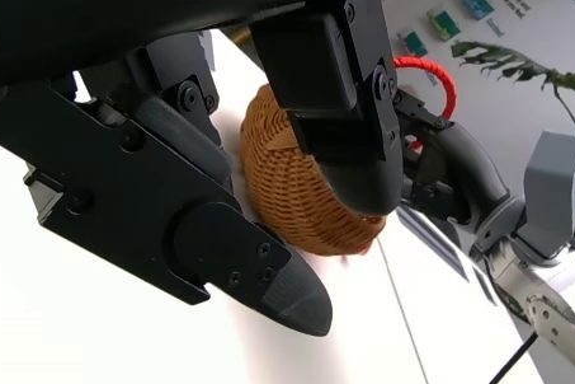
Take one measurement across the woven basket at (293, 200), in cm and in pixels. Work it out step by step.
Real span ≈ 15.1 cm
Edges: (242, 126), (353, 253)
Span in pixels = √((353 - 242)² + (253 - 126)²) = 169 px
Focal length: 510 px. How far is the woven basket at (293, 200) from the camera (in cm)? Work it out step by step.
Distance = focal length · real span / span in pixels = 510 · 15.1 / 169 = 45.6 cm
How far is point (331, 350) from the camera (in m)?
0.44
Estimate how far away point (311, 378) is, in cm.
39.3
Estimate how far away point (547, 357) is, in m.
2.14
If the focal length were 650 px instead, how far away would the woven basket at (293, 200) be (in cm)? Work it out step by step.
Distance = focal length · real span / span in pixels = 650 · 15.1 / 169 = 58.1 cm
